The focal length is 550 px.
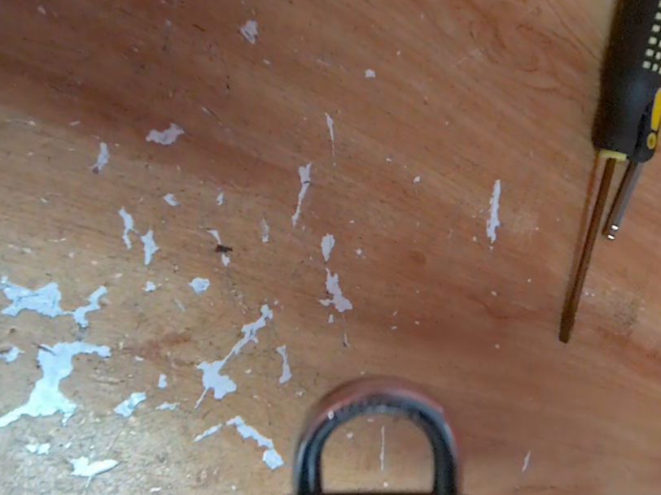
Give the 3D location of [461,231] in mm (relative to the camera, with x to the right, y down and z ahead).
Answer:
(63, -8, 254)

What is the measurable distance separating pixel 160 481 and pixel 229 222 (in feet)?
0.30

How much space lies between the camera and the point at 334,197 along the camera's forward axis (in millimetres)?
220

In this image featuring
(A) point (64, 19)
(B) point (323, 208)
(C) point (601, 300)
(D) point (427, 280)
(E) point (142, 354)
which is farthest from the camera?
(C) point (601, 300)

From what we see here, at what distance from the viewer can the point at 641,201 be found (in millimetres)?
317

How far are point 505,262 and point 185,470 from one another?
0.557 feet

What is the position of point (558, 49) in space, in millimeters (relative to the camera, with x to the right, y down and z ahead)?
(115, -93, 264)

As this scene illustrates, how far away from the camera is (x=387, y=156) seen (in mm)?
228

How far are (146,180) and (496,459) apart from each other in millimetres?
225

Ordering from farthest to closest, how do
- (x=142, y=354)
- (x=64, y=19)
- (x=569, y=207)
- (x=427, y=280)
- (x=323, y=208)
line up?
(x=569, y=207) → (x=427, y=280) → (x=323, y=208) → (x=142, y=354) → (x=64, y=19)

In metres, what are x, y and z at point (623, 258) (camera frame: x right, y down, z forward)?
(0.179, 0.006, 0.319)

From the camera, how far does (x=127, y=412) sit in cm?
19.7

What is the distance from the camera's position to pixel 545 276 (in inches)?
11.30

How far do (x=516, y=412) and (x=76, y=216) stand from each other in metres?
0.23

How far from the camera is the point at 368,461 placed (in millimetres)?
251

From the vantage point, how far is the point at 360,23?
212 millimetres

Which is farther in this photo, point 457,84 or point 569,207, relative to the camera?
point 569,207

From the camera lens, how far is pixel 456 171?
24.6cm

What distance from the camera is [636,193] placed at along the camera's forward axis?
31.4 cm

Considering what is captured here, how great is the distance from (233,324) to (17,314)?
0.07 meters

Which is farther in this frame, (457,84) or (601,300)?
(601,300)

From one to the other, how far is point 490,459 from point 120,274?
0.21m

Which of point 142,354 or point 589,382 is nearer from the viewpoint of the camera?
point 142,354
